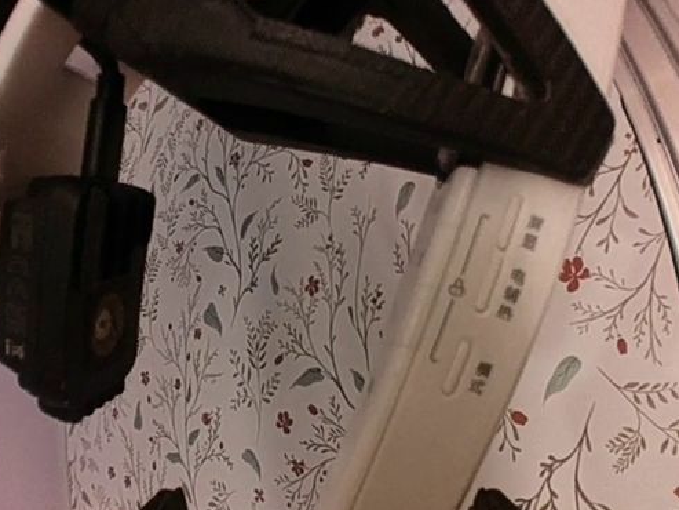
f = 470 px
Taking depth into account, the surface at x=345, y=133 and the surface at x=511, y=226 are 48 mm apart.
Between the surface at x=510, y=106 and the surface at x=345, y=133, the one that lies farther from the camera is the surface at x=345, y=133.
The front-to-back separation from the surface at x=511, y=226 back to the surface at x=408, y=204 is 236 mm.
